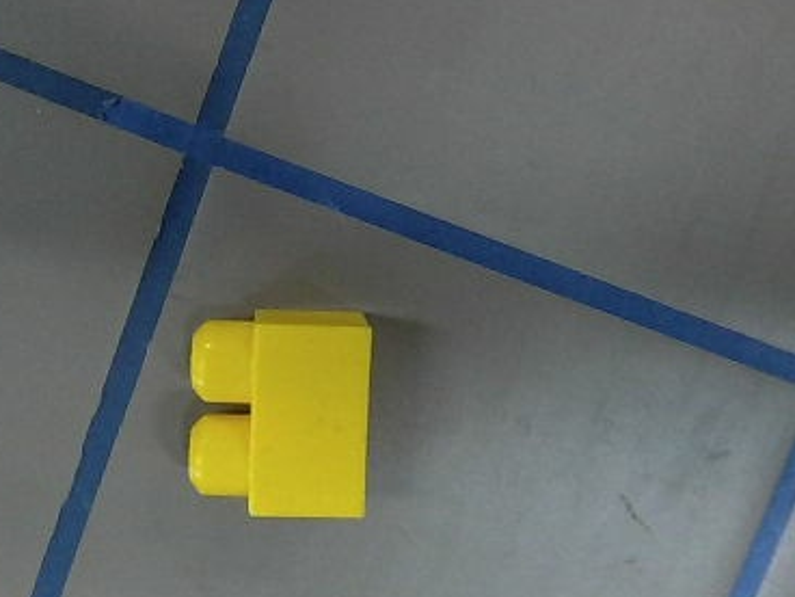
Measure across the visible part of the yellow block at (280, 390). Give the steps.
Physical span ≈ 6.9 cm
Endpoints: (280, 312), (280, 515)
Apparent span = 515 − 312 = 203 px
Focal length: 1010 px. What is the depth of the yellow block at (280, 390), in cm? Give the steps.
Depth = focal length × physical span ÷ apparent span = 1010 × 6.9 ÷ 203 = 34.3 cm
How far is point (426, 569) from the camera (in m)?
0.38
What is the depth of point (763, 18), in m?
0.34
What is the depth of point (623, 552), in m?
0.38
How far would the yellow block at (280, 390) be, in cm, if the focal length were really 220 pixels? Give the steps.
Depth = focal length × physical span ÷ apparent span = 220 × 6.9 ÷ 203 = 7.5 cm
